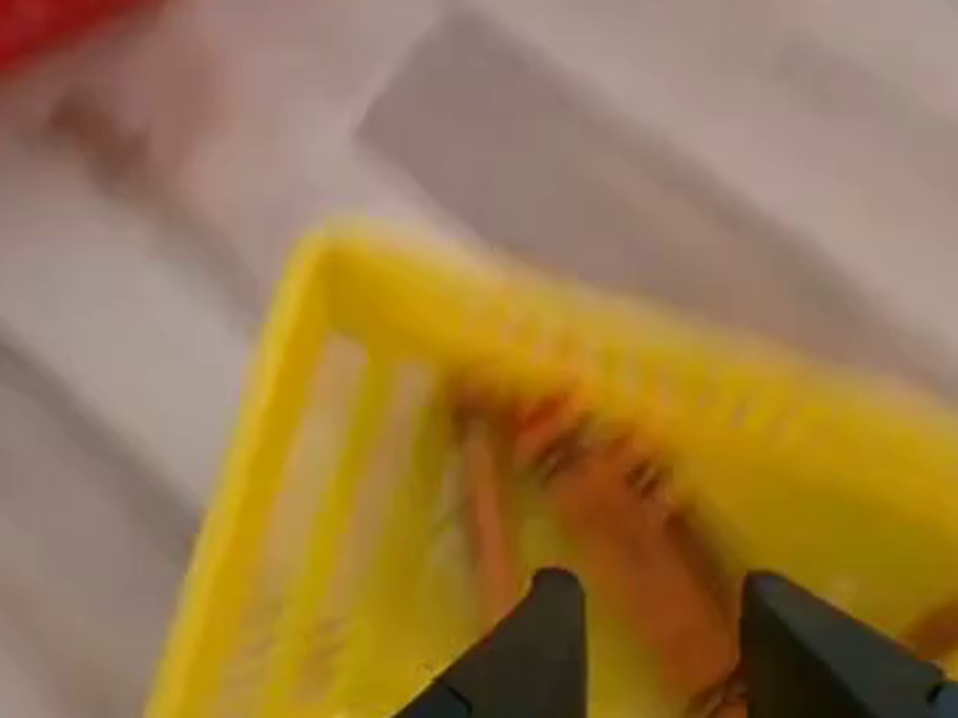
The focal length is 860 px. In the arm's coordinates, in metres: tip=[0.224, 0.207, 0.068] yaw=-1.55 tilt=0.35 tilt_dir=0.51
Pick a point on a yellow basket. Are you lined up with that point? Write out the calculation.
Yellow basket: at (711, 487)
Where the gripper would land: (703, 531)
Gap right in the picture ~ 0.001 m
Gap up in the picture ~ 0.008 m
Picture right, in the arm's axes = (cos(yaw), sin(yaw)) = (cos(-1.55), sin(-1.55)) = (0.021, -1.000)
Picture up, in the arm's axes = (-sin(yaw), cos(yaw)) = (1.000, 0.021)
Move = gap right * picture right + gap up * picture up = 0.001 * (0.021, -1.000) + 0.008 * (1.000, 0.021) = (0.008, -0.001) m
Target = tip + move = (0.224, 0.207) + (0.008, -0.001) = (0.232, 0.206) m
Distance to move = sqrt(0.008**2 + (-0.001)**2) = 0.008 m
Lined up (within 0.02 m)? 0.008 < 0.02, so yes
